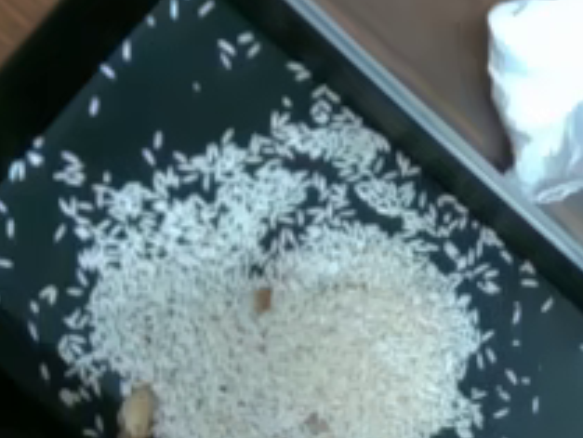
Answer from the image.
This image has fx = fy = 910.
How far back from the lens is the spot at (224, 386)? 37.0 cm
At what distance from the camera does the spot at (576, 283) appear? 34.7 cm
Would the spot at (199, 383) be more than 18 cm from the camera in this shot? yes
How far does the camera sit from the spot at (436, 311)? 35.9 cm
Q: distance between the spot at (436, 311) and the spot at (576, 283)? 5.7 cm
For this image, determine the depth of the spot at (182, 336). 37.5 cm
Compute the norm of the vector from the spot at (355, 386) to the spot at (126, 249). 10.4 cm
Report the depth value at the spot at (355, 386). 36.2 cm
